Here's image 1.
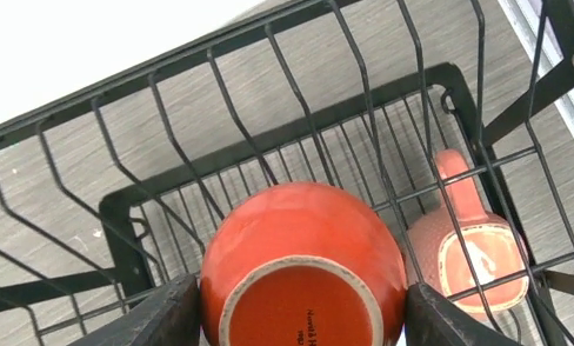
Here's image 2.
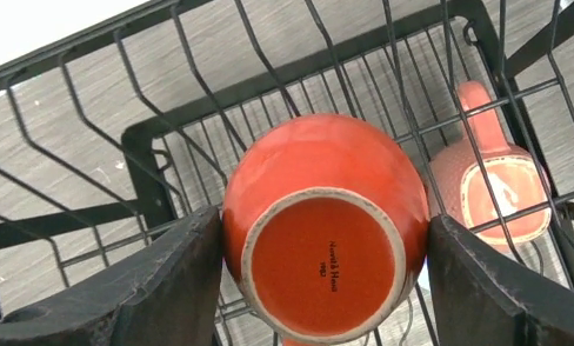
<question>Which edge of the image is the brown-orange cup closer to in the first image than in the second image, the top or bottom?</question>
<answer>bottom</answer>
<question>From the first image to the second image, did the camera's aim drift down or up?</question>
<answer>down</answer>
